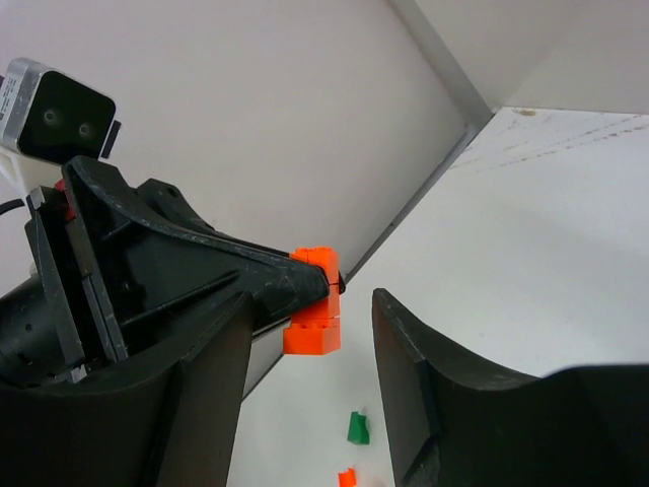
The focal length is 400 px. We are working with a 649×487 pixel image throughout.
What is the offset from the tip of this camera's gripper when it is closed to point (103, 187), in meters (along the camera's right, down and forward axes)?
(-0.086, -0.043, 0.014)

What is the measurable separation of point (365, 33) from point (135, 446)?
649 mm

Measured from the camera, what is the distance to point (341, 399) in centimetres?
50.0

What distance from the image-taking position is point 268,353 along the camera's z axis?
2.414 ft

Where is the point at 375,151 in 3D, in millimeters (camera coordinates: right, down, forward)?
(83, -159, 675)

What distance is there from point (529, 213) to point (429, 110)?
0.308 meters

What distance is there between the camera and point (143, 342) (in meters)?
0.155

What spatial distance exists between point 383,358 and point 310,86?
0.554 m

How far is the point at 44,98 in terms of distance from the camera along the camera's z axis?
6.99 inches

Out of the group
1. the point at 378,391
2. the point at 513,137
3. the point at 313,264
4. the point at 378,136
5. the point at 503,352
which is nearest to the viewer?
the point at 313,264

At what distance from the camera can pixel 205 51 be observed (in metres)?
0.525

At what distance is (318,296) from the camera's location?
147mm

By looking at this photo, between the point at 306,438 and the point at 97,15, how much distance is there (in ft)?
1.875

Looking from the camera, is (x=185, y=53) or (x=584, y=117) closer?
(x=584, y=117)

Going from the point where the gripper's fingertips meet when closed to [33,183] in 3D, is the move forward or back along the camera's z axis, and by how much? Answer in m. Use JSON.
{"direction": "forward", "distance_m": 0.031}

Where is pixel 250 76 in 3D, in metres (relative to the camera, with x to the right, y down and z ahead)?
(-0.105, -0.237, 0.558)

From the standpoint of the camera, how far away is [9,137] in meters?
0.175

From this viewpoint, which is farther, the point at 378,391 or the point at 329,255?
the point at 378,391

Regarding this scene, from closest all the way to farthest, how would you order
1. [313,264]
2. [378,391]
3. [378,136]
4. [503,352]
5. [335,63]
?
[313,264], [503,352], [378,391], [335,63], [378,136]

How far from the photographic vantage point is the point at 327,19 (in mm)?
570

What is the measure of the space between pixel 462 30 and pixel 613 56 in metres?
0.192

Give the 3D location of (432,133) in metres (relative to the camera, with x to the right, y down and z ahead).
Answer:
(0.188, -0.200, 0.708)

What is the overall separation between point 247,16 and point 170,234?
481mm

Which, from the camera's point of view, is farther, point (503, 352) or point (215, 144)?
point (215, 144)

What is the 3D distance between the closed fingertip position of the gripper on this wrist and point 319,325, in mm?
11

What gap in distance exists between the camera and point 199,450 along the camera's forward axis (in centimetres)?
8.4

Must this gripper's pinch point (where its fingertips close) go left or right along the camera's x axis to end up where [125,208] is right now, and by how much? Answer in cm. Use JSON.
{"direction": "left", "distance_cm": 7.6}
